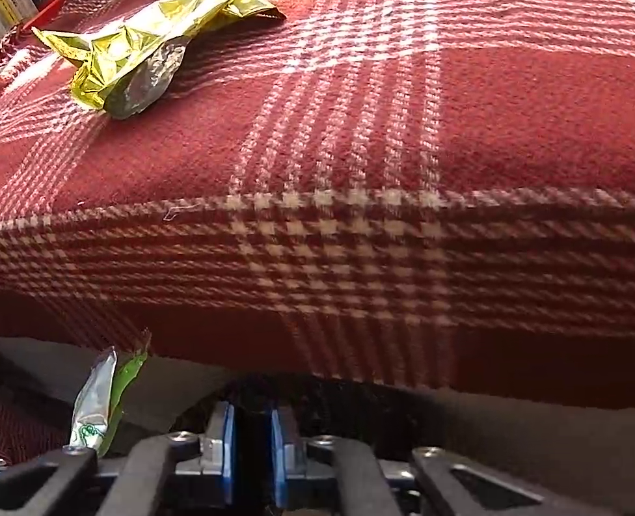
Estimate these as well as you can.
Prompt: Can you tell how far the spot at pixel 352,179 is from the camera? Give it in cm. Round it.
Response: 18 cm

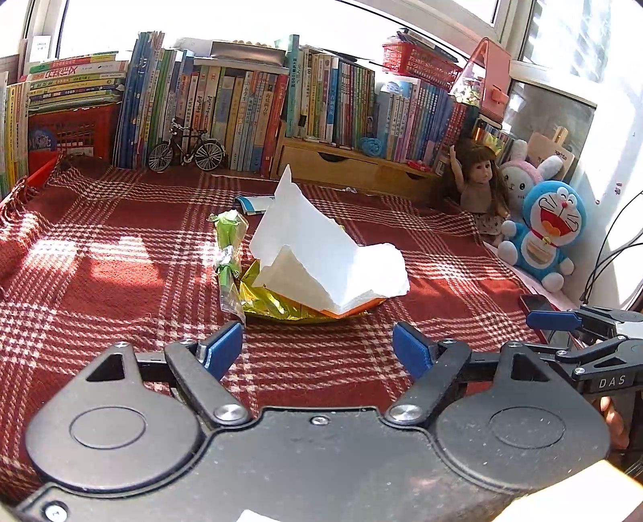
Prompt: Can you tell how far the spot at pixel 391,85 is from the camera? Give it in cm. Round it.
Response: 64 cm

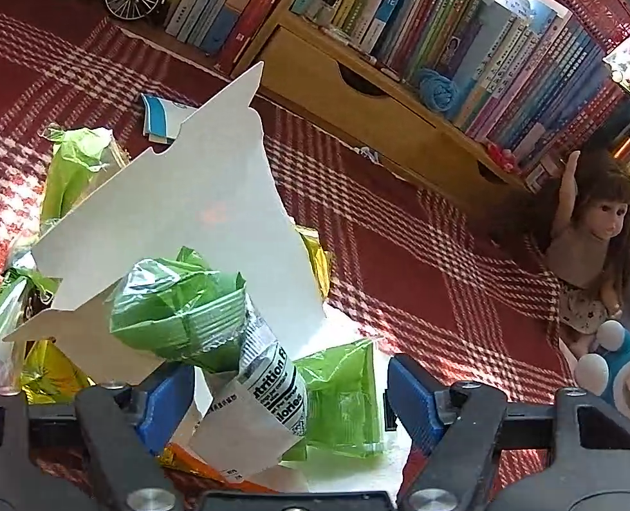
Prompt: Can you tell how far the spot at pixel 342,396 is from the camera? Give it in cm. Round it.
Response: 16 cm

